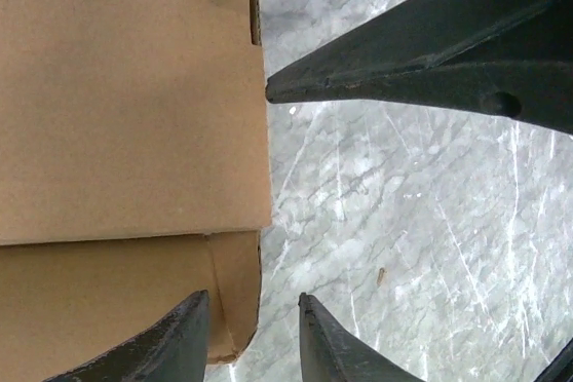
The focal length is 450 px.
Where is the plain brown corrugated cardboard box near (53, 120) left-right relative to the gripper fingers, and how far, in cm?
Probably 5.0 cm to the left.
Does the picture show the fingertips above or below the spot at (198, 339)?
In the picture, the fingertips are above the spot at (198, 339).
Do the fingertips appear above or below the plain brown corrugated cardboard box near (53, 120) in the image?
The fingertips appear below the plain brown corrugated cardboard box near (53, 120) in the image.
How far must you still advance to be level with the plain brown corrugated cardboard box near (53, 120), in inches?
Estimated 0.6 in.
